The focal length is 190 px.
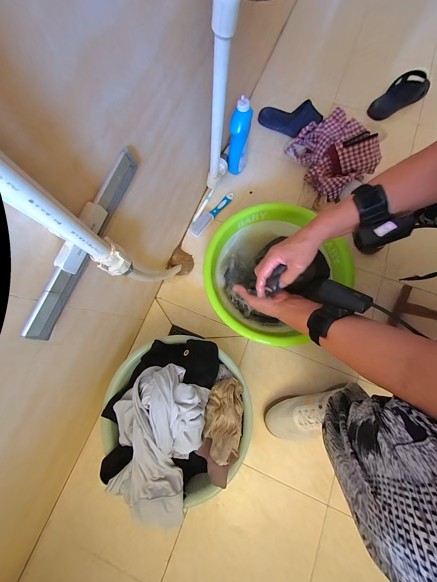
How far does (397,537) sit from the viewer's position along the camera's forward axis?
0.435 ft

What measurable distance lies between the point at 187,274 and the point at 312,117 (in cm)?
64.7

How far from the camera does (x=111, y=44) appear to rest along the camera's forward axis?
0.23 meters

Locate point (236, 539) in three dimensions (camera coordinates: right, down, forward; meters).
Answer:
(0.041, 0.581, 0.454)

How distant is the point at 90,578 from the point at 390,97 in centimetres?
159.8

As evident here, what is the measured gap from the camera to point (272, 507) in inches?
18.20

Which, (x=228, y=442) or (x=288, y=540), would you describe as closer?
(x=228, y=442)

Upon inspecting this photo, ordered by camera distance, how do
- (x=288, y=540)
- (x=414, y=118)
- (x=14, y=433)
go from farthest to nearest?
1. (x=414, y=118)
2. (x=288, y=540)
3. (x=14, y=433)

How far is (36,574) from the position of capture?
42.4cm

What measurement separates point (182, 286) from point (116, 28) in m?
0.46

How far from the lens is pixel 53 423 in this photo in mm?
355

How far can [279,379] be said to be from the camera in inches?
20.20

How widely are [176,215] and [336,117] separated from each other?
1.923ft

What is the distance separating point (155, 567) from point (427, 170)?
2.993ft

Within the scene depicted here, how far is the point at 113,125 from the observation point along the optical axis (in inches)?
10.21

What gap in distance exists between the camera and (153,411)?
31.3cm

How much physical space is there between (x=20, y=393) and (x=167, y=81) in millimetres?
545

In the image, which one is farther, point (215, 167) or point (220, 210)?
point (220, 210)

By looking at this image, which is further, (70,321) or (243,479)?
(243,479)

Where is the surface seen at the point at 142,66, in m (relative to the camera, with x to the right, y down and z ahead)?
(-0.106, -0.312, 0.270)

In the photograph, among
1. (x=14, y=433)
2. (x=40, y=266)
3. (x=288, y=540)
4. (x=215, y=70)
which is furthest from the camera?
(x=288, y=540)

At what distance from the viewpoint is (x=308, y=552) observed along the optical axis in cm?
43.1

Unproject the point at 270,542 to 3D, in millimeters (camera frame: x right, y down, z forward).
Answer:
(121, 582, 448)
